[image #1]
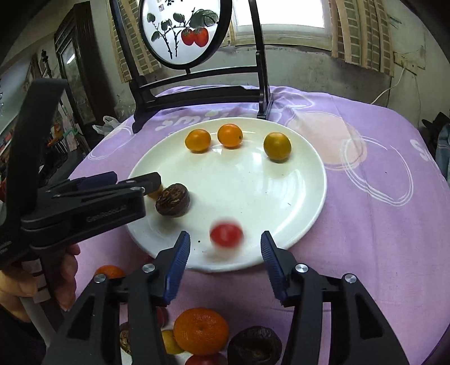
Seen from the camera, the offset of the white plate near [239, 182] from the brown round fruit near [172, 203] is 0.076 m to the right, 0.025 m up and 0.036 m forward.
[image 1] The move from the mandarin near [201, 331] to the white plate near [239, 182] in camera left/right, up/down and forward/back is 0.035 m to the right, 0.115 m up and 0.125 m forward.
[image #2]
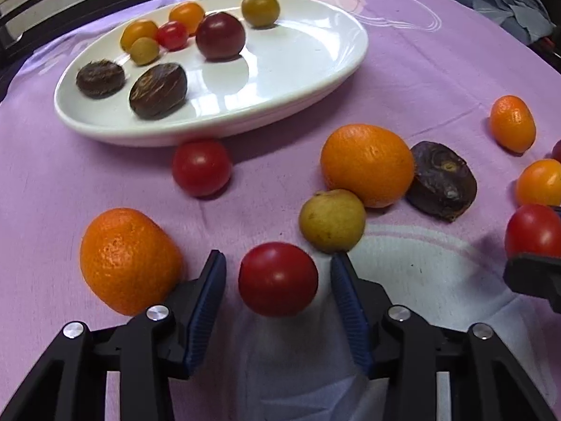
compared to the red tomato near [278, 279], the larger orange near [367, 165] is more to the right in this shot.
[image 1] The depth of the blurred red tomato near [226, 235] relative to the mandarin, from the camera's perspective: farther.
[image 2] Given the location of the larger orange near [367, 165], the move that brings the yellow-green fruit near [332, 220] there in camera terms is 0.016 m to the right, 0.023 m up and 0.004 m forward.
